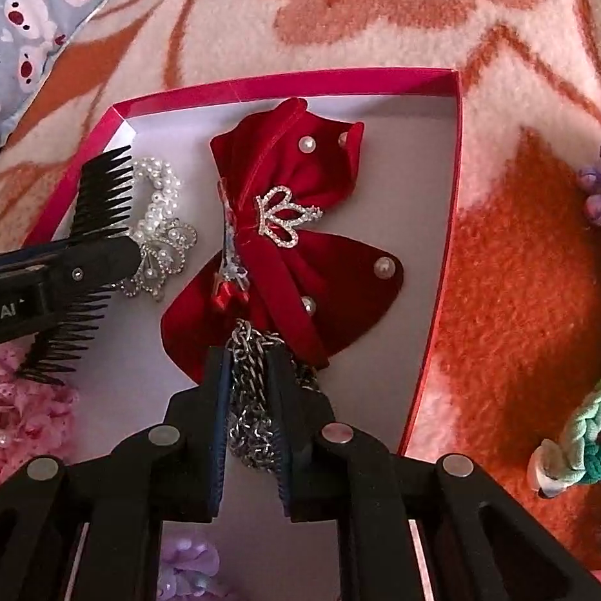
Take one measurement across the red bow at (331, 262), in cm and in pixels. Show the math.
Actual size ≈ 6.6 cm
Edge pixels: (228, 234), (402, 282)
Apparent size = sqrt((402 - 228)^2 + (282 - 234)^2) = 180 px
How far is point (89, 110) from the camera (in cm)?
31.0
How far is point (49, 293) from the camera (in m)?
0.113
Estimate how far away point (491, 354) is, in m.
0.111
